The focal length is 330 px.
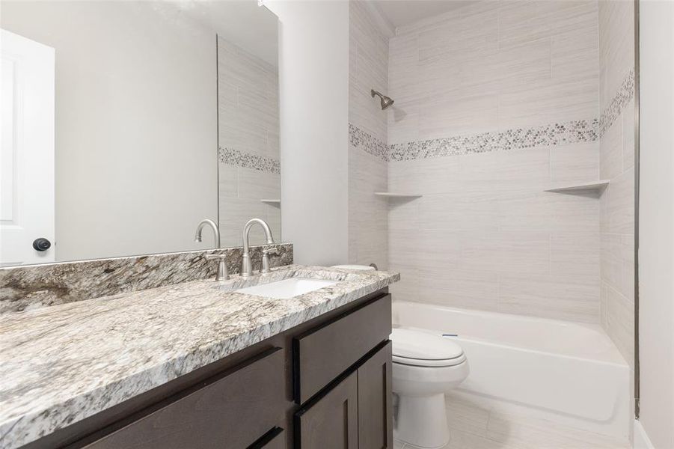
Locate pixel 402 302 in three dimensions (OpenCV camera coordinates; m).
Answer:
(0.53, 0.64, 2.71)

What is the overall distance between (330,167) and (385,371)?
122 cm

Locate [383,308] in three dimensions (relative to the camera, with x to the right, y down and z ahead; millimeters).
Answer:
(172, 313, 1235)

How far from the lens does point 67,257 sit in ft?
2.93

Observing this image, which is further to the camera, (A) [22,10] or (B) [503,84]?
(B) [503,84]

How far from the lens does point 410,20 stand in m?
2.67

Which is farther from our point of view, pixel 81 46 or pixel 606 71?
pixel 606 71

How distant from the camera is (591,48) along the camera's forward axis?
2.15m

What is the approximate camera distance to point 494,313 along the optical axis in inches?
95.7

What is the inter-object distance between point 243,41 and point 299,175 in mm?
677

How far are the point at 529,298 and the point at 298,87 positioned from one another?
2.08 meters

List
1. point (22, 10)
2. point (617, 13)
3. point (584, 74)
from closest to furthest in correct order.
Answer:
1. point (22, 10)
2. point (617, 13)
3. point (584, 74)

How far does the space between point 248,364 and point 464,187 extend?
2284mm

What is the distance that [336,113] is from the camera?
2.10m

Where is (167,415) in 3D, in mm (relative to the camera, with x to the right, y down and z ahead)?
(-257, 289, 503)

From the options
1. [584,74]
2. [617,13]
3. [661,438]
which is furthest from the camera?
[584,74]

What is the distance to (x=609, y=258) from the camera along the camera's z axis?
1923mm

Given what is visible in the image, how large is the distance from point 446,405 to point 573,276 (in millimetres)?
1203

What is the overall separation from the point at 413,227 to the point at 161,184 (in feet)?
6.64

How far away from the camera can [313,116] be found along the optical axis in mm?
1912

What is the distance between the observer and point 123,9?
1.03 meters

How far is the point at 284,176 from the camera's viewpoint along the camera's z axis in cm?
173

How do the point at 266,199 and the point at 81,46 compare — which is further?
the point at 266,199
